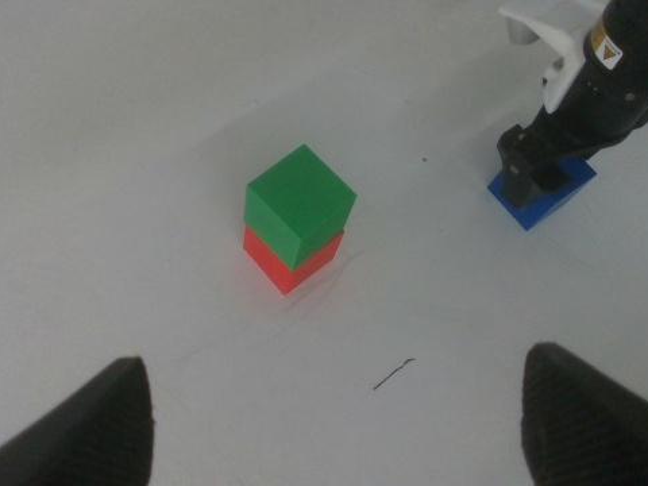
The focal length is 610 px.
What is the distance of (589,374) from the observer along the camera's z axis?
0.101 m

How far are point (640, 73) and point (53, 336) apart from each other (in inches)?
15.92

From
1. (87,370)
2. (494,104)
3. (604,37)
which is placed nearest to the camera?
(604,37)

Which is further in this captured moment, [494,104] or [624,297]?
[494,104]

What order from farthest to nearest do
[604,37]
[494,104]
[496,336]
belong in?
1. [494,104]
2. [496,336]
3. [604,37]

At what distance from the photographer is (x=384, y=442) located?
1.375 feet

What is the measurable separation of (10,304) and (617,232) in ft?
1.601

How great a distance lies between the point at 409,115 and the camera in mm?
575

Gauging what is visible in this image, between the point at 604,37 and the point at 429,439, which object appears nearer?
the point at 604,37

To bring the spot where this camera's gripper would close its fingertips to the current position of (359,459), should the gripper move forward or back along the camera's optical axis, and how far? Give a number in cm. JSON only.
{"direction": "forward", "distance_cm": 29.1}

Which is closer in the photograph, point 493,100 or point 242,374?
point 242,374

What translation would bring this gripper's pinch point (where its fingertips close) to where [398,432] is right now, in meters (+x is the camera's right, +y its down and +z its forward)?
(0.048, 0.100, 0.304)

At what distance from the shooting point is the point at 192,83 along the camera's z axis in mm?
568

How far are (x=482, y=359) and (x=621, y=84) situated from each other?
0.699 feet

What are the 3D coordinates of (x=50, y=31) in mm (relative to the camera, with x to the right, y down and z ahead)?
(-251, -194, 563)

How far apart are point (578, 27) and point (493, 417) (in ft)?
0.877

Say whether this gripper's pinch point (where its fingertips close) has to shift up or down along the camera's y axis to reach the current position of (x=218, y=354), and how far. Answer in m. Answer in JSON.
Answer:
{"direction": "down", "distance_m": 0.048}

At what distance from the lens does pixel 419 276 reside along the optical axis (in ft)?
1.600

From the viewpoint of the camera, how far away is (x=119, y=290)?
1.460 feet

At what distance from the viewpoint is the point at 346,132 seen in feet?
1.830

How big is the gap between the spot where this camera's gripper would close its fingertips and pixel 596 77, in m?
0.320

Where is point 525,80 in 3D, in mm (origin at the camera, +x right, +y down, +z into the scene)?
(200, -161, 609)

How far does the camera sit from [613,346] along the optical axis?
0.481 metres

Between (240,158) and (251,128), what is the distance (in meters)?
0.036

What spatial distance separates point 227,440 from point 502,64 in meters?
0.448

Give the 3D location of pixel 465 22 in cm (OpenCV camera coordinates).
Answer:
(14.8, -23.1, 64.4)

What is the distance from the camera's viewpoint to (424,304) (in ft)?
1.559
